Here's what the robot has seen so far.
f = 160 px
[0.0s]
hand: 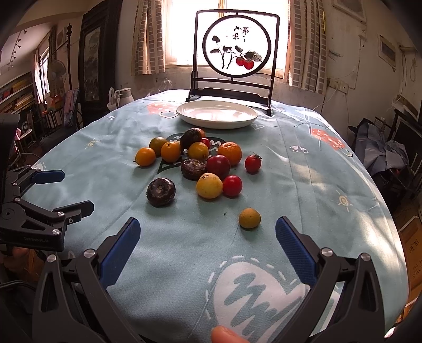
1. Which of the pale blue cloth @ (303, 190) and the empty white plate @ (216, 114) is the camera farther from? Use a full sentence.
Between the pale blue cloth @ (303, 190) and the empty white plate @ (216, 114), the object deeper in the scene is the empty white plate.
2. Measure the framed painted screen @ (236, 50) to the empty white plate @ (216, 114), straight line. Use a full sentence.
In the real scene, the framed painted screen @ (236, 50) and the empty white plate @ (216, 114) are separated by 31.7 centimetres, point to point.
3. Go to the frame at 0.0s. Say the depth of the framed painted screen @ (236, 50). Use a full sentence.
The image puts the framed painted screen @ (236, 50) at a depth of 52.3 centimetres.
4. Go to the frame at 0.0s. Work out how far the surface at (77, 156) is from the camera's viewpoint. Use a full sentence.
The camera is separated from the surface at (77, 156) by 30.8 centimetres.
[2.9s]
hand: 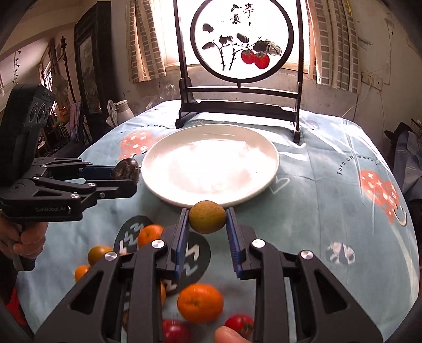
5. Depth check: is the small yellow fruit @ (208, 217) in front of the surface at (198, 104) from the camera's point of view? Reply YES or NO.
YES
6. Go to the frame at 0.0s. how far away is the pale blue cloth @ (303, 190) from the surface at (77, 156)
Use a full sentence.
A straight line from the surface at (77, 156) to the pale blue cloth @ (303, 190) would be 49.9 centimetres long.
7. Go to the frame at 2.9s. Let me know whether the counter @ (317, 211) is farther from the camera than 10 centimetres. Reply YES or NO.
YES
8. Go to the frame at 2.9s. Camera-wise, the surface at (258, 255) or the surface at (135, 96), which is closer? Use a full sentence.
Comparing the surface at (258, 255) and the surface at (135, 96), the smaller distance from the camera belongs to the surface at (258, 255).
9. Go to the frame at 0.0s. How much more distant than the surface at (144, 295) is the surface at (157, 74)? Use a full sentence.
Relative to the camera, the surface at (157, 74) is deeper than the surface at (144, 295) by 114.7 centimetres.
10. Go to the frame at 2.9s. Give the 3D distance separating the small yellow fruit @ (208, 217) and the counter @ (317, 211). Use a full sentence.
The estimated distance from the counter @ (317, 211) to the small yellow fruit @ (208, 217) is 19.1 centimetres.
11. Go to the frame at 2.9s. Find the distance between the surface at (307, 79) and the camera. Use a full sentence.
Measured from the camera, the surface at (307, 79) is 74.2 centimetres away.
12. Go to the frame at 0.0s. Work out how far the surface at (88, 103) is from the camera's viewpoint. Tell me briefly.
The surface at (88, 103) sits 138.1 centimetres from the camera.
